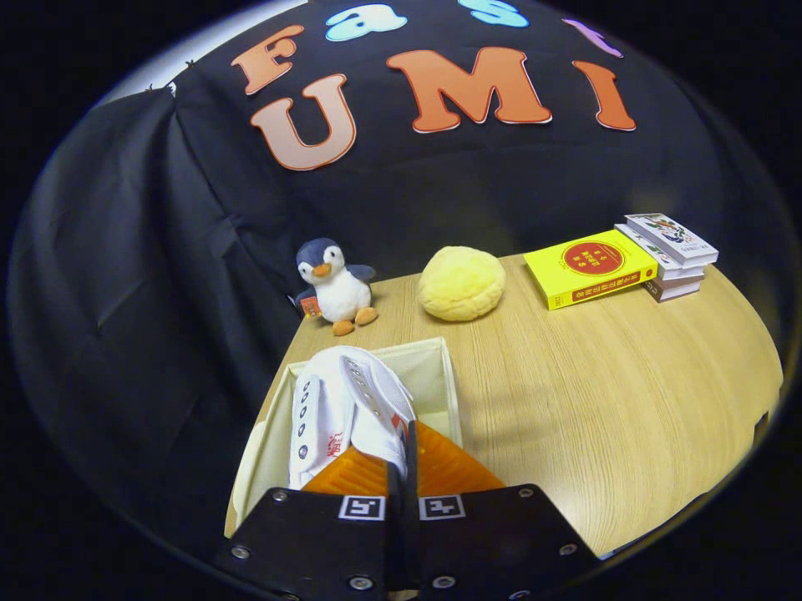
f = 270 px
### Is it accurate to tell a viewer of this photo that the plush penguin sits on the left side of the yellow book?
yes

### Suppose the image is cut in two down the middle and only the right piece is saved. Is the yellow book in the saved piece?
yes

